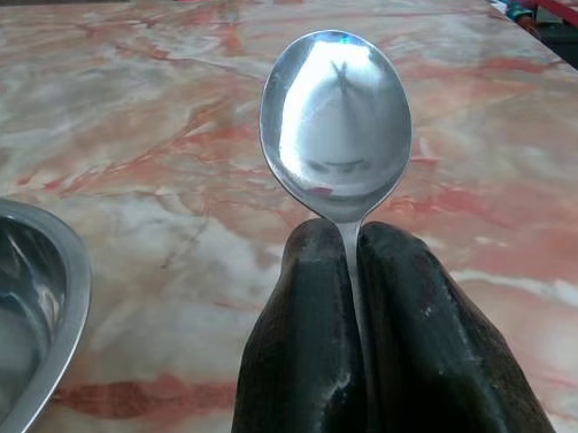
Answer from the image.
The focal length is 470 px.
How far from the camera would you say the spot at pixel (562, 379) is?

about 15.7 cm

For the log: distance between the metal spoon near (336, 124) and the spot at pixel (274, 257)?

about 10.8 cm

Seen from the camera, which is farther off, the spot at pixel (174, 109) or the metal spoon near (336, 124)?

the spot at pixel (174, 109)

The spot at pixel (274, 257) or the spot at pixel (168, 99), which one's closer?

the spot at pixel (274, 257)

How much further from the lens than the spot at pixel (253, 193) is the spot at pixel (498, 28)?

about 25.4 cm

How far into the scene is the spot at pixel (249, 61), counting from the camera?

about 45.0 cm

